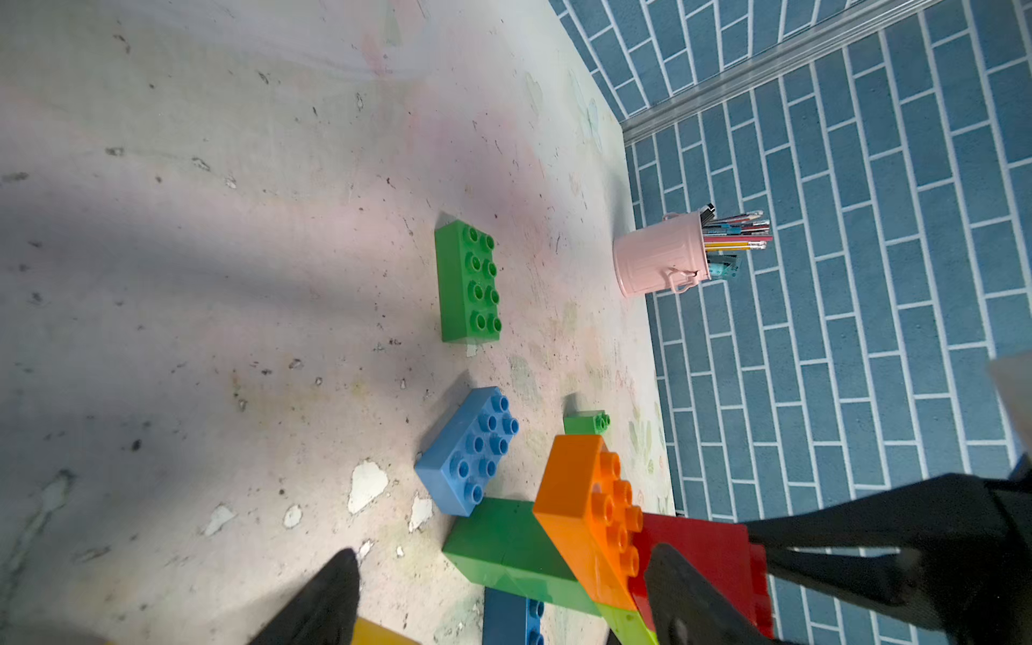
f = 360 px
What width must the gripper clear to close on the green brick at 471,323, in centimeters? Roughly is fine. around 3 centimeters
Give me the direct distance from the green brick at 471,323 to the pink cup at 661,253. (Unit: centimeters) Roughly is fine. around 39 centimeters
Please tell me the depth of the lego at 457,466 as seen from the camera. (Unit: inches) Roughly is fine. around 7 inches
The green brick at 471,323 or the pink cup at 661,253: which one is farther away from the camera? the pink cup
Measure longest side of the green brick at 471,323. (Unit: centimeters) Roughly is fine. around 7 centimeters
